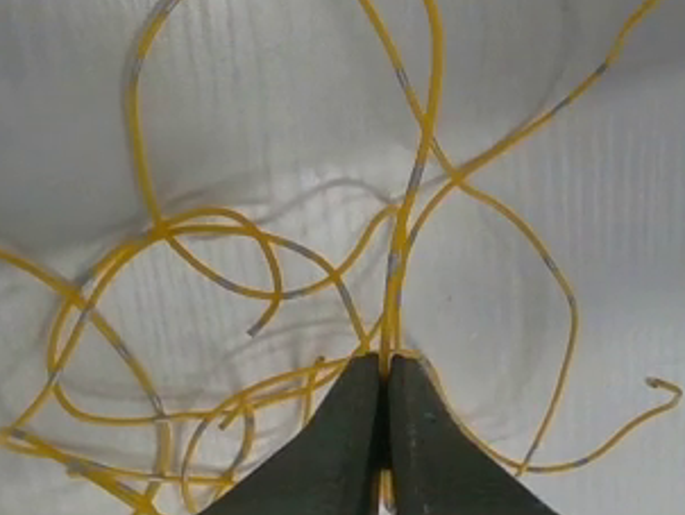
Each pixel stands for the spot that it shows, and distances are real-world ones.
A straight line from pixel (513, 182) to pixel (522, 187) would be 0.3 cm long.
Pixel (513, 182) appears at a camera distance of 20.0 cm.
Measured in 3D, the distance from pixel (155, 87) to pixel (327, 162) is 3.7 cm.
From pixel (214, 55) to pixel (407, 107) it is 4.1 cm.
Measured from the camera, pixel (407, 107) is 18.4 cm away.
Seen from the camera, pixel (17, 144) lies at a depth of 16.1 cm.
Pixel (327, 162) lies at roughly 18.2 cm from the camera.
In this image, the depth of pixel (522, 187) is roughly 20.1 cm.
